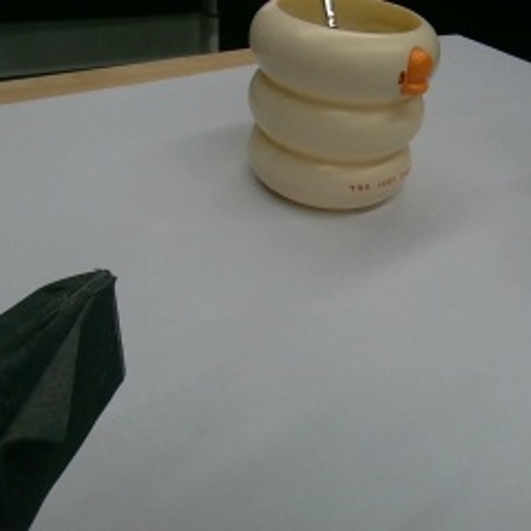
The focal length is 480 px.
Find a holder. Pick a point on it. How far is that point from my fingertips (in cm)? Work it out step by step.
Where the fingertips would meet: pixel (351, 293), depth ~ 11.2 cm
Holder: pixel (341, 100), depth ~ 23.6 cm
Forward = object depth - fingertip depth = 23.6 - 11.2 = 12.4 cm
Right of the fingertips ~ 0.7 cm
Down from the fingertips ~ -8.8 cm
Total distance = sqrt(forward**2 + right**2 + down**2) = sqrt(12.4**2 + 0.7**2 + (-8.8)**2) = 15.2 cm
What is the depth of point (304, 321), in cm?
21.6
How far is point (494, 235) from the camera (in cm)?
28.6
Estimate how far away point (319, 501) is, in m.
0.156
